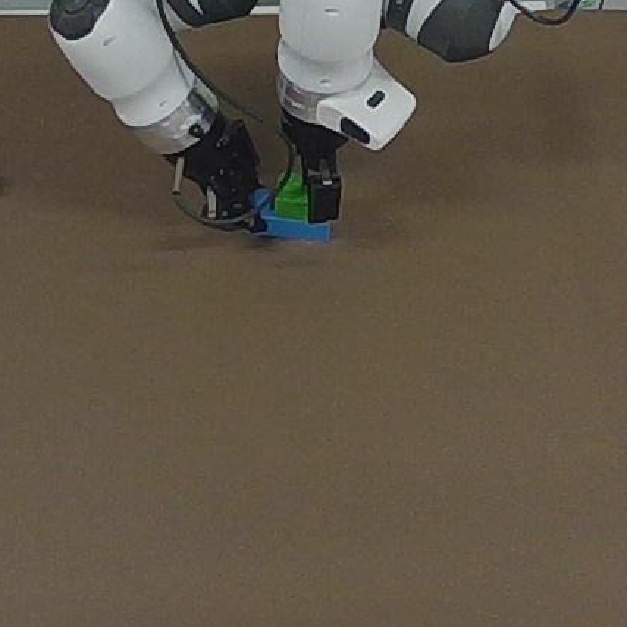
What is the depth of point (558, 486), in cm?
87.3
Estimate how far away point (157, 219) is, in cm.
104.3
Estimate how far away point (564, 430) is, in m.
0.90
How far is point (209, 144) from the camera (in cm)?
89.5
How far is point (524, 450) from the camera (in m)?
0.90
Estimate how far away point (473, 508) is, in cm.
86.0
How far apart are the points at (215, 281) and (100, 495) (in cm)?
25.3
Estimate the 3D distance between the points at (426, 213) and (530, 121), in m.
0.20
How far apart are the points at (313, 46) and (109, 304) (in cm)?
39.3
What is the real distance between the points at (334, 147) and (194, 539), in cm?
39.3
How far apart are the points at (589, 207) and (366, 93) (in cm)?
38.6
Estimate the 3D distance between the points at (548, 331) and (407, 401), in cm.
17.7
